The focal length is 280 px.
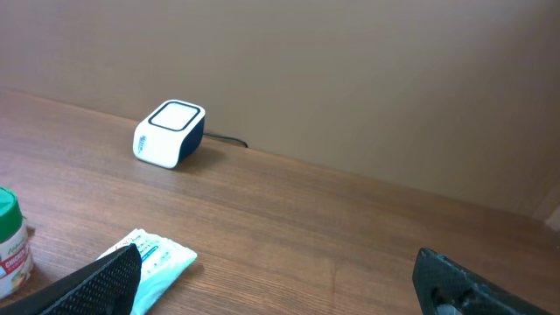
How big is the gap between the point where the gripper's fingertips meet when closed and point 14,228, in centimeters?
25.9

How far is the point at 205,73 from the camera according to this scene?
1.967ft

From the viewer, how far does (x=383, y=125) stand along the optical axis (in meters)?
0.590

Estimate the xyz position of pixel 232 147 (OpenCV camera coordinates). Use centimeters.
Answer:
(-10.1, -2.0, 63.5)

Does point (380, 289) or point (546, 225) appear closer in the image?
point (380, 289)

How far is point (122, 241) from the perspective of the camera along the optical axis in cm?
31.2

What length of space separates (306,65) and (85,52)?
486 millimetres

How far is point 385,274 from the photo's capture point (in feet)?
1.229

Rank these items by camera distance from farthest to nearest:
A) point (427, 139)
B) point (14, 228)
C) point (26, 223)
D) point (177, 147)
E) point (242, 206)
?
1. point (427, 139)
2. point (177, 147)
3. point (242, 206)
4. point (26, 223)
5. point (14, 228)

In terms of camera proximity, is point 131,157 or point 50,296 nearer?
point 50,296

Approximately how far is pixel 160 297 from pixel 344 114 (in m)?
0.463

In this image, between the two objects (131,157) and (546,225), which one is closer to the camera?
(131,157)

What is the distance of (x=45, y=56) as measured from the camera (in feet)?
2.082

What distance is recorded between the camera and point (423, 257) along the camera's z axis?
0.090 metres

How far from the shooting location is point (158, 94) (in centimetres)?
63.3

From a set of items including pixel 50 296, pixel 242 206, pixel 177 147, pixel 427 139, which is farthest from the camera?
pixel 427 139

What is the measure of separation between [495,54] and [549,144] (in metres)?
0.222

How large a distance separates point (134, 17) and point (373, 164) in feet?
1.929

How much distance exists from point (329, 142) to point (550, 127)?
1.388 feet

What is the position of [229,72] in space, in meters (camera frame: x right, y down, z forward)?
(-0.099, -0.175, 0.591)

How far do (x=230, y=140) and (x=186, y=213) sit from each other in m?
0.277

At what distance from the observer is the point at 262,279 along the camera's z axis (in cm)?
32.6

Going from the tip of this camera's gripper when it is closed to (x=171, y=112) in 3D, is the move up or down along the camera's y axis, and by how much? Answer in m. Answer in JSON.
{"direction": "up", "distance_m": 0.118}

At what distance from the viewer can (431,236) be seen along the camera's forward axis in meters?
0.478

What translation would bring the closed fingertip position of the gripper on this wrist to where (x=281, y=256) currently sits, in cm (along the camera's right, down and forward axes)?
(0.5, 9.5, 27.1)

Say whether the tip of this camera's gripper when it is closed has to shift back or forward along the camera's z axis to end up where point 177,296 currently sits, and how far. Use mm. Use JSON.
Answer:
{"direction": "forward", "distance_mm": 190}

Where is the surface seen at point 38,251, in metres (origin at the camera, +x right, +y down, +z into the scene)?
(-0.254, 0.101, 0.298)
